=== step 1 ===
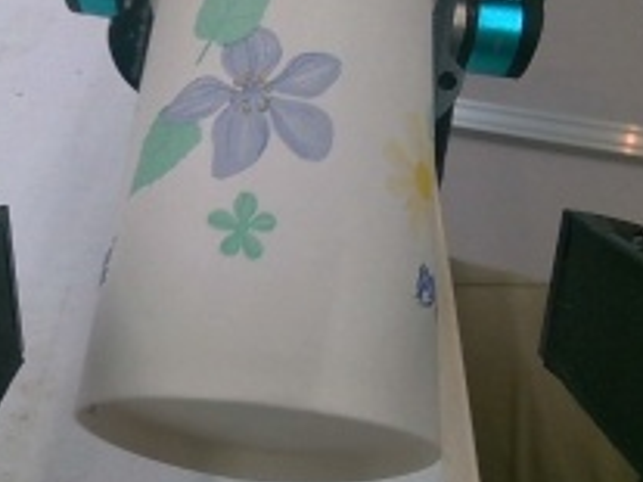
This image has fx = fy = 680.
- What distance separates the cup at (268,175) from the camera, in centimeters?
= 9
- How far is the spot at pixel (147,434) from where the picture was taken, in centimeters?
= 10
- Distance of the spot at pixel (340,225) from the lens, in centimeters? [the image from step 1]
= 9
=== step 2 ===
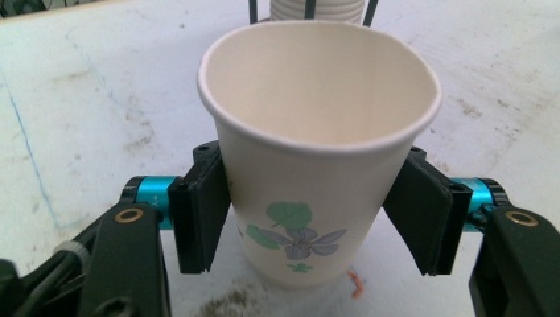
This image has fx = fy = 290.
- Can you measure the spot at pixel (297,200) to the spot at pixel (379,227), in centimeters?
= 9
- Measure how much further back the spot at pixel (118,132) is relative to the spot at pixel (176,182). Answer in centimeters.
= 10
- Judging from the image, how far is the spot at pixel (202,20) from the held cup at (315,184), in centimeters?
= 28
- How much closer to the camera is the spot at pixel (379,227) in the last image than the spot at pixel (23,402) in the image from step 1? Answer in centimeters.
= 9
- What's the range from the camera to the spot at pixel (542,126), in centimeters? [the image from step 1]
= 131
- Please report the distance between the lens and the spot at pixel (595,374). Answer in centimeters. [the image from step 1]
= 10
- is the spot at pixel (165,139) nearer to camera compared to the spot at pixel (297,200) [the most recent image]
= no
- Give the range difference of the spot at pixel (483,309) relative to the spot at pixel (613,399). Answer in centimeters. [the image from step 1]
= 30
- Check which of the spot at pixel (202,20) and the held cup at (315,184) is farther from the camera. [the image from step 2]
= spot at pixel (202,20)
